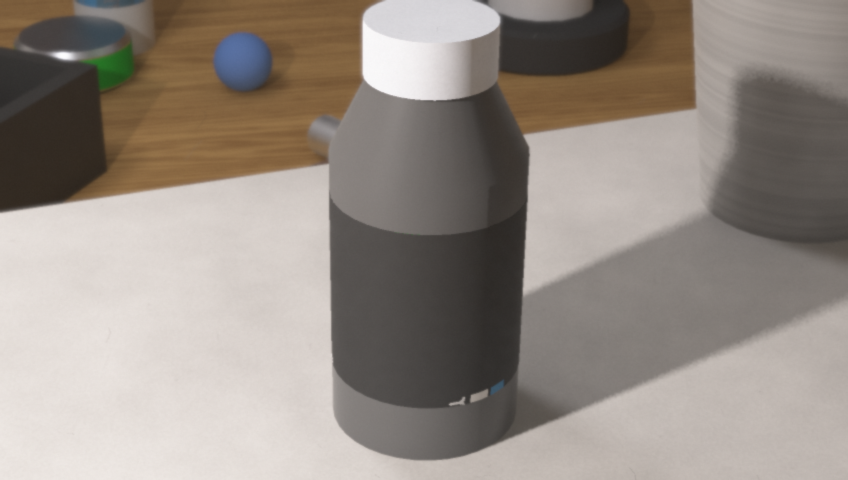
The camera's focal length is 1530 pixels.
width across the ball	4.1 cm
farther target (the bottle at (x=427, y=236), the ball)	the ball
